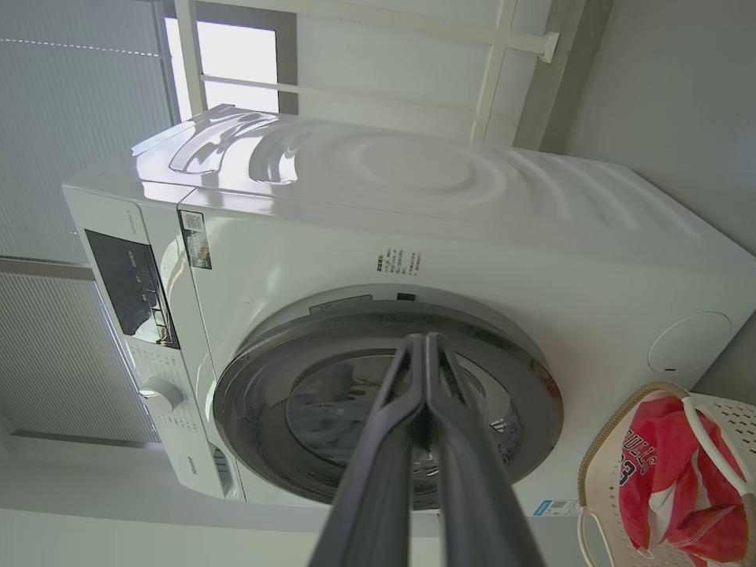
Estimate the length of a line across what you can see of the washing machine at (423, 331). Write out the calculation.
Real span ≈ 87.9 cm
Endpoints: (99, 283), (702, 373)
Apparent span = √((702 - 99)² + (373 - 283)²) = 610 px
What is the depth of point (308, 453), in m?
0.68
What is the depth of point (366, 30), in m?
1.20
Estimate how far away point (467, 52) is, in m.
1.24
